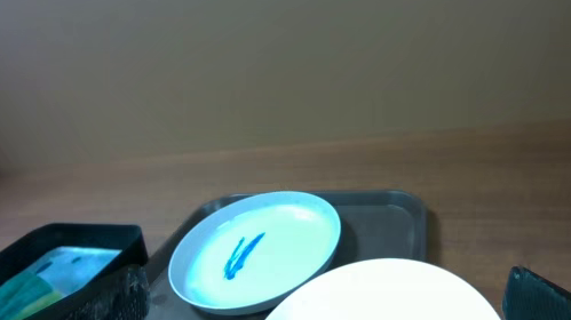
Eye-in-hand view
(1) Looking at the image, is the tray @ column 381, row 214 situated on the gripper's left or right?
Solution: Right.
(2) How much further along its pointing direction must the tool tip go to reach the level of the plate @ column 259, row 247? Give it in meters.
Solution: 0.256 m.
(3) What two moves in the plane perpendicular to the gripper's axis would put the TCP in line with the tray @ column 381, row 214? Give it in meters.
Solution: Right: 0.062 m and down: 0.175 m.
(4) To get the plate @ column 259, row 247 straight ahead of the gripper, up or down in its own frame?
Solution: Down.
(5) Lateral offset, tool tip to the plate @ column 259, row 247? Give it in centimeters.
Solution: Left: 7.6 cm.
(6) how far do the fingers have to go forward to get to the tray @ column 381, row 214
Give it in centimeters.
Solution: 28.6 cm.
